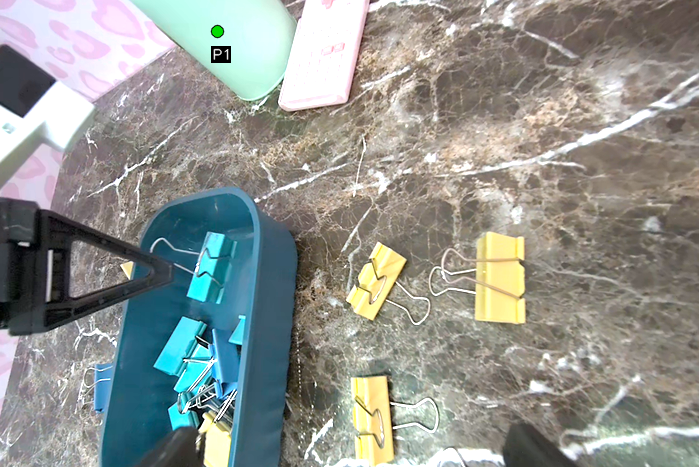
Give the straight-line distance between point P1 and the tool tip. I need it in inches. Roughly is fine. About 14 inches
